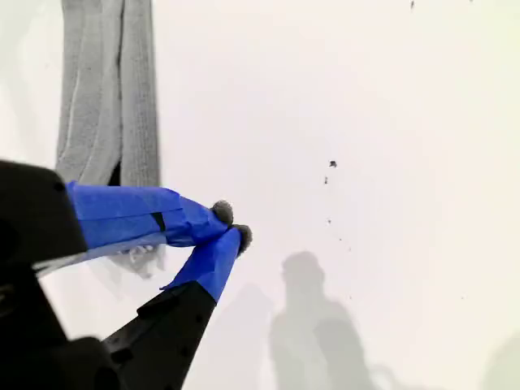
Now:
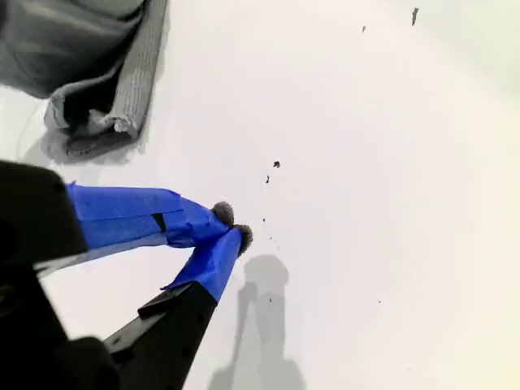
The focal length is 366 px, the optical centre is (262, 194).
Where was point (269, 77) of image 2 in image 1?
[308, 71]
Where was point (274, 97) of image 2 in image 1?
[317, 94]
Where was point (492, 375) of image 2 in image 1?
out of view
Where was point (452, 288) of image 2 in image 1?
out of view
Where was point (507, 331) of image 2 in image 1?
out of view
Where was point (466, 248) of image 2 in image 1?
out of view
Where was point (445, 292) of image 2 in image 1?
out of view
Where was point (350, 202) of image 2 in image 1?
[417, 202]
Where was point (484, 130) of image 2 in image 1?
out of view
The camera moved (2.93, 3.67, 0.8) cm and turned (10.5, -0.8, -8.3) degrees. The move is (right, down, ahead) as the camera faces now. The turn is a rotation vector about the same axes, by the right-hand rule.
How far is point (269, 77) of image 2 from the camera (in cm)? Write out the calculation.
In image 1: (308, 71)
Lens distortion: small
With the camera's turn undone = (308, 71) rotated by (-10.5, 0.8, 8.3) degrees = (323, 150)
Parallax in y = 150 - 77 = 73 px
Pixels from centre = 150 - 194 = -44 px
Depth = (focal length × move down - pixels from centre × move ahead) / parallax = (366 × 3.67 - (-44) × 0.8) / 73 = (1343.22 - (-35.2)) / 73 = 1378.42 / 73 = 18.9 cm
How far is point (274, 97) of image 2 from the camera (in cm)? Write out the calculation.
In image 1: (317, 94)
Lens distortion: small
With the camera's turn undone = (317, 94) rotated by (-10.5, 0.8, 8.3) degrees = (329, 172)
Parallax in y = 172 - 97 = 75 px
Pixels from centre = 172 - 194 = -22 px
Depth = (focal length × move down - pixels from centre × move ahead) / parallax = (366 × 3.67 - (-22) × 0.8) / 75 = (1343.22 - (-17.6)) / 75 = 1360.82 / 75 = 18.1 cm
